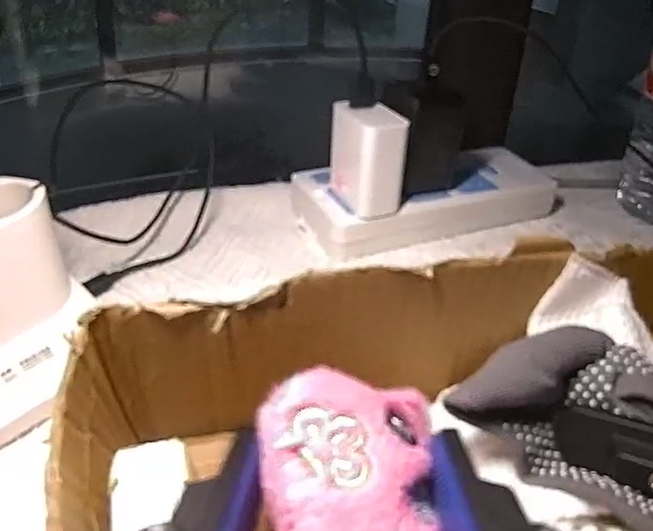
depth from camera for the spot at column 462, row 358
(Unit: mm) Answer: I'd say 194 mm.
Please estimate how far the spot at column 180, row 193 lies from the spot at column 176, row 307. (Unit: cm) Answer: ~20.6 cm
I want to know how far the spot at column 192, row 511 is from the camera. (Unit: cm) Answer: 8.5 cm from the camera.
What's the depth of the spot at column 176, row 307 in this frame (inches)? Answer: The depth is 6.0 in.
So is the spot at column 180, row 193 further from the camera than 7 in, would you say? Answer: yes
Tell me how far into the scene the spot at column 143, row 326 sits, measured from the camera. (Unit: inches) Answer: I'd say 5.8 in.
